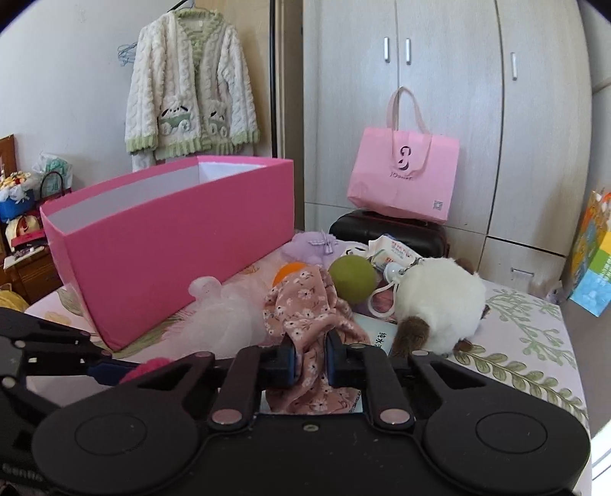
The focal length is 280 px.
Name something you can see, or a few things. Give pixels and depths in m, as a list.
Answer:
- white plush [443, 301]: 0.175 m
- green ball [352, 279]: 0.217 m
- pink floral cloth [309, 317]: 0.129 m

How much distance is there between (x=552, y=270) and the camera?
2.449ft

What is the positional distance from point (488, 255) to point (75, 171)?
6.249 feet

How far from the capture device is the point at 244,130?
103.8 cm

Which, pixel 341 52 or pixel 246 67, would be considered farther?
pixel 246 67

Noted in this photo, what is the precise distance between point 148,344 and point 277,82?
3.936 feet

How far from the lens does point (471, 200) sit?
811 millimetres

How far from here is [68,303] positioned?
0.805 ft

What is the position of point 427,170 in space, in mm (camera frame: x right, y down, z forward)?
(342, -291, 737)

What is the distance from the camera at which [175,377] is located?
0.074m

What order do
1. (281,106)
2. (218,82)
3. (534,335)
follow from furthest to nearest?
1. (281,106)
2. (218,82)
3. (534,335)

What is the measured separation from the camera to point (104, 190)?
305 mm

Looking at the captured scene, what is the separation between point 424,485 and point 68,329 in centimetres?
20.9

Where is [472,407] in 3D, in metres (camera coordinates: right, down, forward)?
(0.038, 0.032, 0.053)

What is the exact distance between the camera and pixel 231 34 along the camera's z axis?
0.848m

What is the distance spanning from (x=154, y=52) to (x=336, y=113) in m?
0.723

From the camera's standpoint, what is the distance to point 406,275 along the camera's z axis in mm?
202

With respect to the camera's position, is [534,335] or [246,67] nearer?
[534,335]
